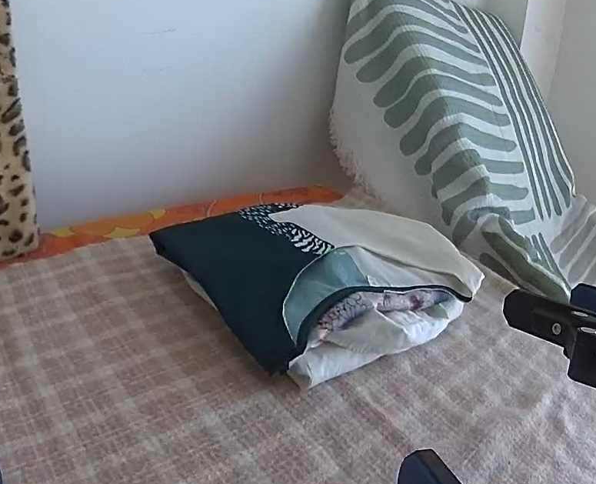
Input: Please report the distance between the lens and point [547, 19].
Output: Approximately 41.5 inches
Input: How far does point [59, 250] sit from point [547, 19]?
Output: Approximately 50.7 inches
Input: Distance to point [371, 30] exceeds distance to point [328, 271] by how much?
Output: Approximately 12.4 inches
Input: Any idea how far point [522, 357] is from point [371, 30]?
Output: Approximately 21.6 inches
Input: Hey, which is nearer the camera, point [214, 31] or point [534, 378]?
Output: Point [534, 378]
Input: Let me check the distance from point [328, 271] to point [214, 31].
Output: Approximately 16.4 inches
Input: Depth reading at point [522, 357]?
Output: Approximately 18.0 inches
